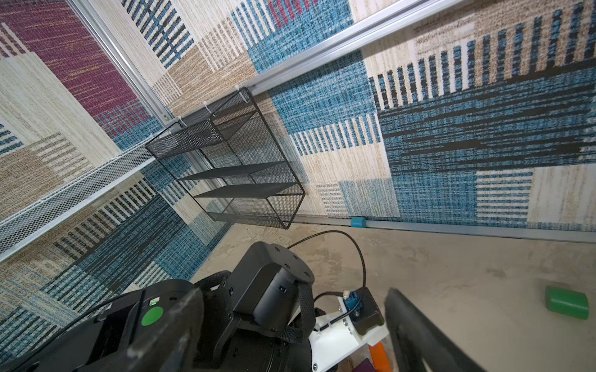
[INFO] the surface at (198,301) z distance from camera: 91 millimetres
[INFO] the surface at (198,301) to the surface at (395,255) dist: 430 millimetres
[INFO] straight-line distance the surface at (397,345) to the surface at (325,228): 497 millimetres
